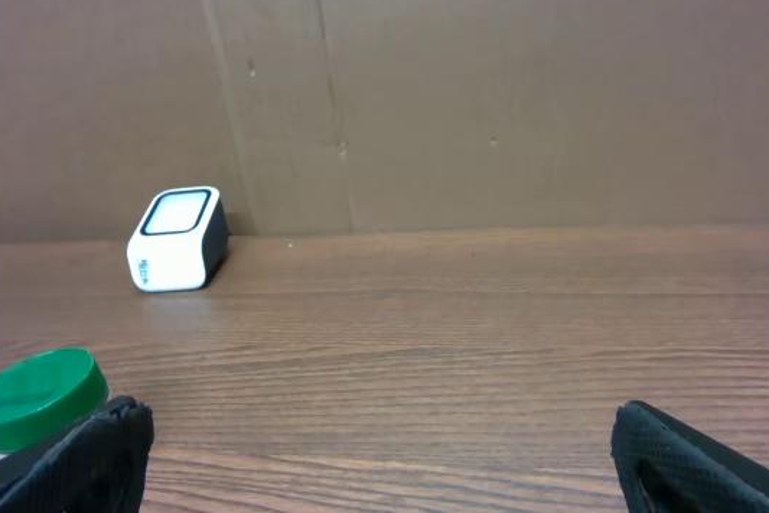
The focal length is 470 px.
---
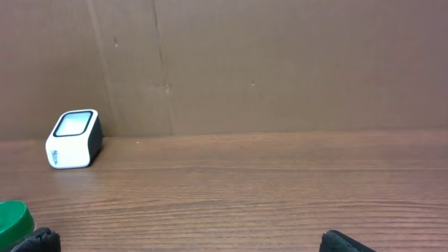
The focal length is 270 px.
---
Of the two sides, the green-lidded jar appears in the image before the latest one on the left.
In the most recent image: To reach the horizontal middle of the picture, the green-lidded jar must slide right.
